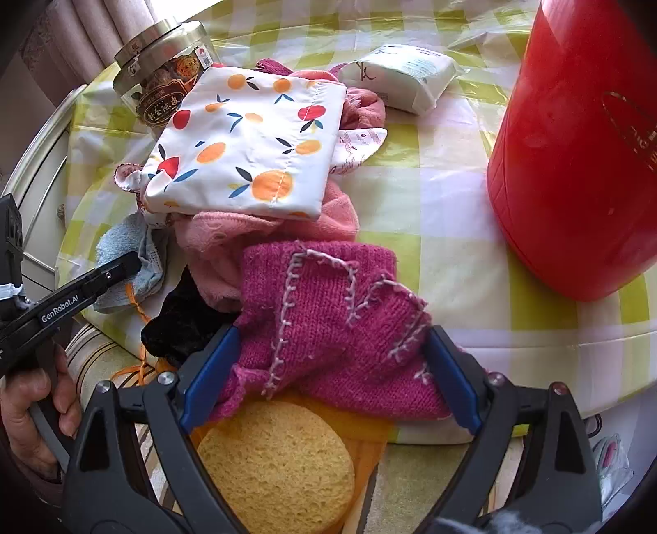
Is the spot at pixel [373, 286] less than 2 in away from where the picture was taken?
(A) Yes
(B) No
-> B
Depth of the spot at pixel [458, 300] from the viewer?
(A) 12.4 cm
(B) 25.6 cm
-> A
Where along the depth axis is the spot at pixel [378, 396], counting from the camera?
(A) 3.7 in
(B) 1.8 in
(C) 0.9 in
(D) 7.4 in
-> A
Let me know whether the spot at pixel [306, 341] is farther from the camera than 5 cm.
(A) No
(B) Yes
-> B
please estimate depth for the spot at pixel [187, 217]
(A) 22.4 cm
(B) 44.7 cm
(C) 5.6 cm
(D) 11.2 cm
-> D
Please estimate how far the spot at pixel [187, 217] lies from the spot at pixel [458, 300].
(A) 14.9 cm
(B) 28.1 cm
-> A
